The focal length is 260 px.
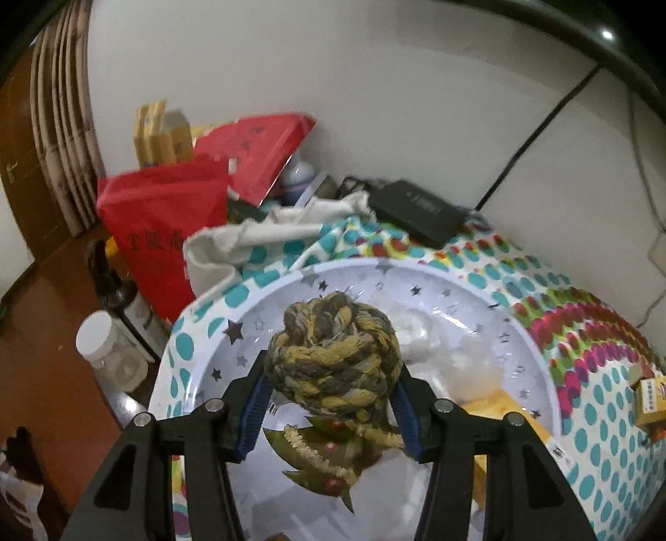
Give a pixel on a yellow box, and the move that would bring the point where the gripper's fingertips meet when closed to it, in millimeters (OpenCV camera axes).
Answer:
[497,404], offset (100, 35, -15)

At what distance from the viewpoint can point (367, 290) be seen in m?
0.212

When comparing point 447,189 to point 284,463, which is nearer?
point 284,463

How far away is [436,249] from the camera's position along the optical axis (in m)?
0.262

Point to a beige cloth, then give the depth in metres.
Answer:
[266,232], 0.229 metres

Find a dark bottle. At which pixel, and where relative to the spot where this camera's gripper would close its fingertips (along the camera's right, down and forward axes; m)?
(124, 300), offset (-0.238, -0.020, 0.098)

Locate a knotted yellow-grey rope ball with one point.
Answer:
(333, 357)

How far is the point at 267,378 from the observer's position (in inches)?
3.84

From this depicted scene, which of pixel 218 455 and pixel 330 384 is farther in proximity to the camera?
pixel 330 384

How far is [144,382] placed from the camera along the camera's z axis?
0.928 ft

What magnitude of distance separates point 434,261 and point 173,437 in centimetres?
25.4

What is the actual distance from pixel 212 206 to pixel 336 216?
0.435 ft

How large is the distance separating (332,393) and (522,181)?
1.137 ft

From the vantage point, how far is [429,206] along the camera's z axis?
0.949 feet

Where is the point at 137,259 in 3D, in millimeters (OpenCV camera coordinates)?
(-208, -31, 221)

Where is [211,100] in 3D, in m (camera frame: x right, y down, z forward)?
(-0.266, -0.423, 0.419)

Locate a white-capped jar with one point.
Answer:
(108,349)

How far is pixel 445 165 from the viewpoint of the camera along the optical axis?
29.7cm

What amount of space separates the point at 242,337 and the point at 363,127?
33.3 centimetres

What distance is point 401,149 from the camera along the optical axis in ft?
1.040

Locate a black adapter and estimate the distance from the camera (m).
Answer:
(416,212), 0.279 m

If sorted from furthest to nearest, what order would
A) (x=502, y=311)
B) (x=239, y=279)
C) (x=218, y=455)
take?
(x=239, y=279) → (x=502, y=311) → (x=218, y=455)

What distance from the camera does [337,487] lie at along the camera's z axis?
0.114 meters
